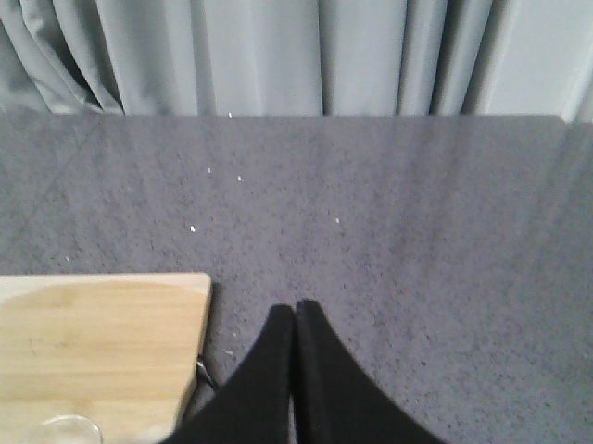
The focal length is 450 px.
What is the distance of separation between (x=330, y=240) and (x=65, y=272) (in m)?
0.26

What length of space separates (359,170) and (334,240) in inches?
5.25

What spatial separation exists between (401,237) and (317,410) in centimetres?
41.2

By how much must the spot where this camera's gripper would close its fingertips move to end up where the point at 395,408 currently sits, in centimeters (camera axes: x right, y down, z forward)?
(1.4, -0.1, -4.6)

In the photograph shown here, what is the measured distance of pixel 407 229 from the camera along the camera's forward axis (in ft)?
1.57

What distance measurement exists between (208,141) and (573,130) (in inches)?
20.04

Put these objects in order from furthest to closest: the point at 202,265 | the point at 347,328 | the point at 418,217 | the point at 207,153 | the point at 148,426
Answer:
the point at 207,153 > the point at 418,217 > the point at 202,265 > the point at 347,328 > the point at 148,426

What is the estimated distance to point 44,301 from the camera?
0.38 meters

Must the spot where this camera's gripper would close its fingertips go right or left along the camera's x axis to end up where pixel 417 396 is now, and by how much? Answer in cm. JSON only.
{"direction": "right", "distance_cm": 8.6}

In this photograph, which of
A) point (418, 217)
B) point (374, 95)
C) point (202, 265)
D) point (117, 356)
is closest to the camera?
point (117, 356)

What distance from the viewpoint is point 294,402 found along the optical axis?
0.10 meters

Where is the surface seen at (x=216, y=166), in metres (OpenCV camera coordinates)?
(-0.104, -0.057, 0.566)

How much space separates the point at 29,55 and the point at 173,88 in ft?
0.62

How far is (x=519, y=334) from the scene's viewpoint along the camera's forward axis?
38.0 cm

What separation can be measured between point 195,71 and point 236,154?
160 mm

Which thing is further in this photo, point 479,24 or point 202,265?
point 479,24

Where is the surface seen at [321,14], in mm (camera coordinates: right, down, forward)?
(30, -265, 610)

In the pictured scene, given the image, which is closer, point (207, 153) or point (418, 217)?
point (418, 217)

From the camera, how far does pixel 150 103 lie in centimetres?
67.1

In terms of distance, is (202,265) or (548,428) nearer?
(548,428)

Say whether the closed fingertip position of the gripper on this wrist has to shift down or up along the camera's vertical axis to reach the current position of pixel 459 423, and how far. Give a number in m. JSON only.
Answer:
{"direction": "down", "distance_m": 0.118}

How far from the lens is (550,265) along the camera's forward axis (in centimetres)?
44.0

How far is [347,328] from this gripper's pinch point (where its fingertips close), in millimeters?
277

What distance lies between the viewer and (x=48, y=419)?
0.994 ft

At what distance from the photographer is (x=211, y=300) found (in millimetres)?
405

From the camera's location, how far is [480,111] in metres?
0.69

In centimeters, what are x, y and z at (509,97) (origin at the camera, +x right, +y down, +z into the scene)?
(30.5, -16.7, 66.6)
